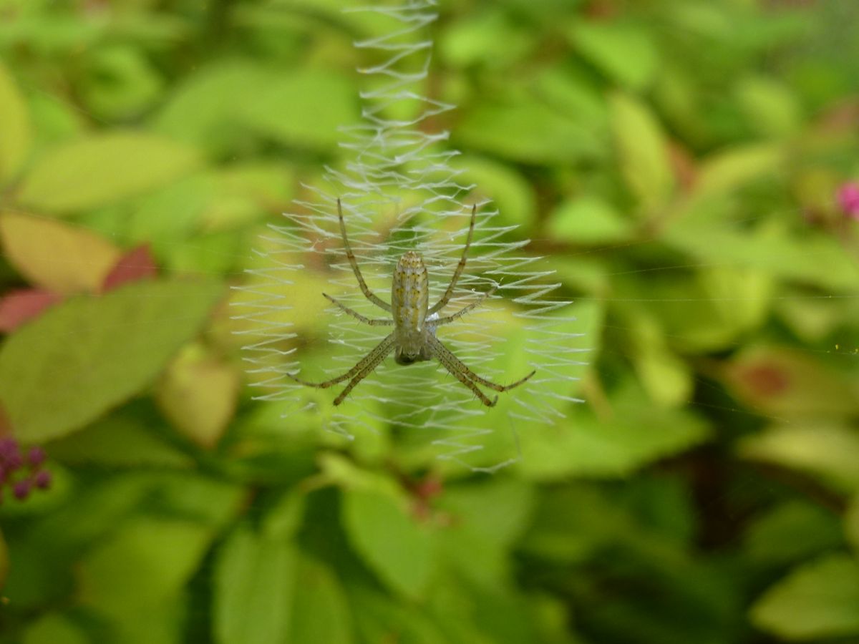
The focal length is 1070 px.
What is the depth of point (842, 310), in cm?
19.2
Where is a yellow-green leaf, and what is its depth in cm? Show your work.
Location: (103, 171)
Endpoints: (17, 194), (192, 150)
Size in pixels = √((192 − 17)² + (194 − 150)²) = 180 px
Actual size ≈ 2.4 cm
Depth = focal length × actual size ÷ size in pixels = 1070 × 2.4 ÷ 180 = 14.3 cm
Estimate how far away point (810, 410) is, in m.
0.18
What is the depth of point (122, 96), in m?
0.20
